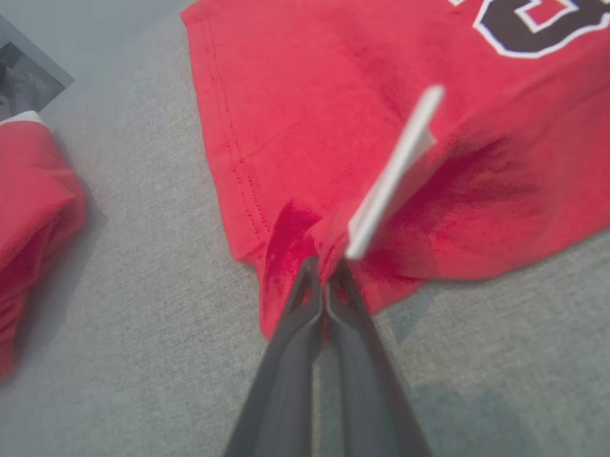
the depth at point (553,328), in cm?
9.1 centimeters.
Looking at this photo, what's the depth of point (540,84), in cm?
10.4 centimeters.
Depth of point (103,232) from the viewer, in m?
0.179 meters.
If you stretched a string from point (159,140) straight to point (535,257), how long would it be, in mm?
199 millimeters.
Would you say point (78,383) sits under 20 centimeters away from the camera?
Yep.
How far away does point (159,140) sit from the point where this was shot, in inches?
7.6 inches.
